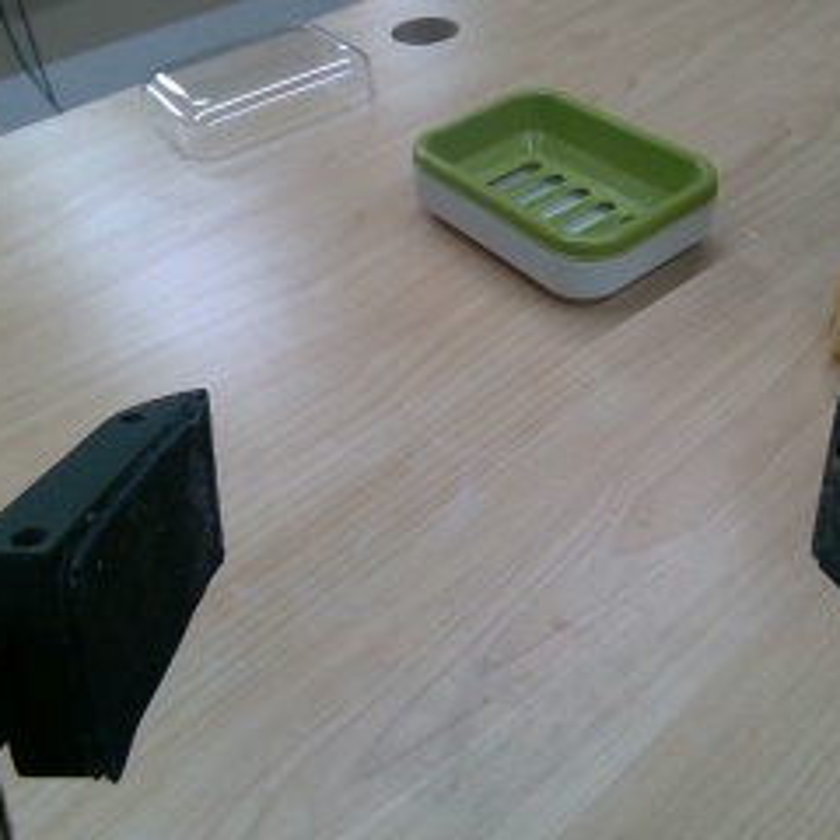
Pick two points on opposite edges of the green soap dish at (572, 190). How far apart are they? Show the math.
Real size: about 14.0 cm
Edge pixels: (423, 133), (683, 248)
Size in the image = sqrt((683 - 423)^2 + (248 - 133)^2) = 284 px
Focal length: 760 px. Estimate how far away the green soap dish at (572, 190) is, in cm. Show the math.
Distance from the camera = focal length * real size / size in the image = 760 * 14.0 / 284 = 37.5 cm
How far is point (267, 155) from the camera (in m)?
0.443
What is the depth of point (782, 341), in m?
0.311
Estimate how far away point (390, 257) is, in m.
0.370
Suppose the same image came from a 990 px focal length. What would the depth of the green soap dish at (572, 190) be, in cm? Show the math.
Distance from the camera = focal length * real size / size in the image = 990 * 14.0 / 284 = 48.8 cm
